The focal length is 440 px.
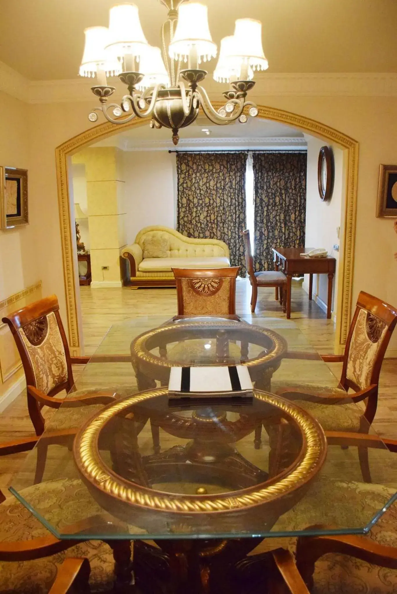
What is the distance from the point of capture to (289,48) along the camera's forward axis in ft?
9.62

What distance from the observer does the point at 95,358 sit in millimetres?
2355

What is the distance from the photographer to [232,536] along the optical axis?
3.42ft

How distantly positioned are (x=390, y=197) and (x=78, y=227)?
5917 millimetres

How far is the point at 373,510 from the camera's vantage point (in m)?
1.15

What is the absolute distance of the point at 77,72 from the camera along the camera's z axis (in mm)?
3355

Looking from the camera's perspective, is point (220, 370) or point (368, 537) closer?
point (368, 537)

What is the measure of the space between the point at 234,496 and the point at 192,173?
7.66 metres

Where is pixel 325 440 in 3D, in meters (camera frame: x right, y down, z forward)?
(0.40, 0.46, 1.42)

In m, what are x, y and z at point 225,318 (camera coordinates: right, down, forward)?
(0.18, 0.15, 2.99)

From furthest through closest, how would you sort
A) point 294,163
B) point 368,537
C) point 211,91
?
point 294,163
point 211,91
point 368,537

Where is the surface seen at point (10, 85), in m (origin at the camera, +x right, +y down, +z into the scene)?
(-1.41, -1.59, 3.33)

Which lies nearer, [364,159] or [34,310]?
[34,310]

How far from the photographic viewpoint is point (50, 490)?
1393 millimetres

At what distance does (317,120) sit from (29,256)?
106 inches

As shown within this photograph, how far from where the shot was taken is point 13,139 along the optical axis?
346 cm

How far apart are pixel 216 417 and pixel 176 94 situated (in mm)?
1387

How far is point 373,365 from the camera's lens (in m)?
2.09

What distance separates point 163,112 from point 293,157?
663cm

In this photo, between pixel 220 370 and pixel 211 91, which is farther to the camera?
pixel 211 91

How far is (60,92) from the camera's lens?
3668 millimetres

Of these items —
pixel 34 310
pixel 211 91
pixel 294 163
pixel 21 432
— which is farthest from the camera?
pixel 294 163

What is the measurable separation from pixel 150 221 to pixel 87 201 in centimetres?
134
